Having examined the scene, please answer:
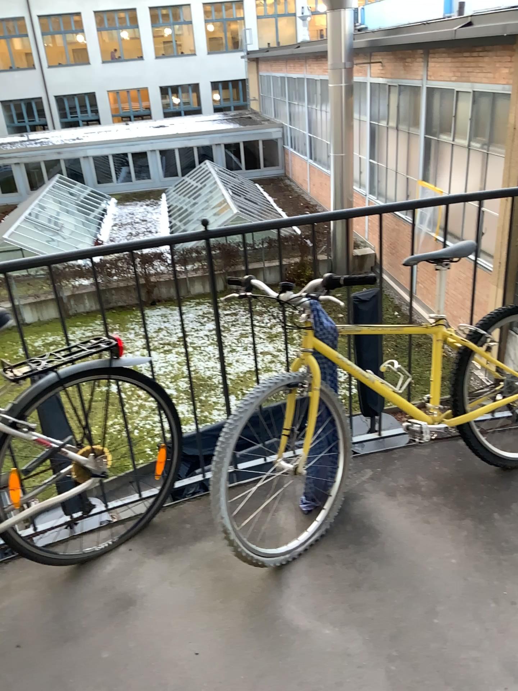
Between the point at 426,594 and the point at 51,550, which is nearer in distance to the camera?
the point at 426,594

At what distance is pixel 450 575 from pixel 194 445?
1.00 meters

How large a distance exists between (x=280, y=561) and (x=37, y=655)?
76cm

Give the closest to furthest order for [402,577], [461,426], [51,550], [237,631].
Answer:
1. [237,631]
2. [402,577]
3. [51,550]
4. [461,426]

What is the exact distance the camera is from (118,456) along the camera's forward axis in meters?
2.01

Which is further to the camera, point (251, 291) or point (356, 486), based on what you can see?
point (356, 486)

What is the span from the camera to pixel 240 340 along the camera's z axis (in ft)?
6.82

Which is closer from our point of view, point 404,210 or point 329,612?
point 329,612

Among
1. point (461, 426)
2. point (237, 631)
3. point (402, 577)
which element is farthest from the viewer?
point (461, 426)

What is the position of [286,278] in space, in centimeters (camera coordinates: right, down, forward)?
(9, -20, 189)

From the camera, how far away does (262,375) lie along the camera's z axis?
1.98 m

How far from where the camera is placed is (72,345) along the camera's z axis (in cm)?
185

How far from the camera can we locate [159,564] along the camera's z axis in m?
1.93

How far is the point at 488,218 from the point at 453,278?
251 millimetres

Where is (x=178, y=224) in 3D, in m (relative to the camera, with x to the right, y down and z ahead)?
(-0.27, -0.39, 1.95)

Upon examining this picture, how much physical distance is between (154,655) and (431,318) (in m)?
1.47

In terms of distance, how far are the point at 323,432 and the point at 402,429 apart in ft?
1.52

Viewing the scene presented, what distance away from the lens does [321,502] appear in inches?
84.4

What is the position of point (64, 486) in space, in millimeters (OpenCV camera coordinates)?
(-628, 481, 1868)

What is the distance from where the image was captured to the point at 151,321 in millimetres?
1962

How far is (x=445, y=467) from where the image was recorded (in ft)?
7.42

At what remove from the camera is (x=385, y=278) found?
2176mm

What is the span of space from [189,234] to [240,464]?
883mm
